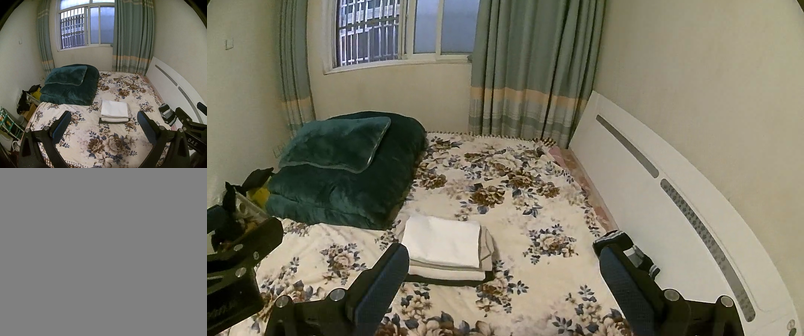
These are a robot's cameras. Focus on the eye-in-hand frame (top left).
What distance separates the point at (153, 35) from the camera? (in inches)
Somewhere near 51.6 inches.
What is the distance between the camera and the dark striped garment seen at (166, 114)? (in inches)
33.7 inches.
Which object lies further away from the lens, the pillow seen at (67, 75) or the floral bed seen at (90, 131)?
I'd go with the pillow.
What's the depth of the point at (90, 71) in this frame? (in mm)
I'd say 1460 millimetres.
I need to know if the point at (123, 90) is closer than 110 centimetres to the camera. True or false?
False
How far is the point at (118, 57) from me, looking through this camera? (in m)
1.872 metres from the camera.
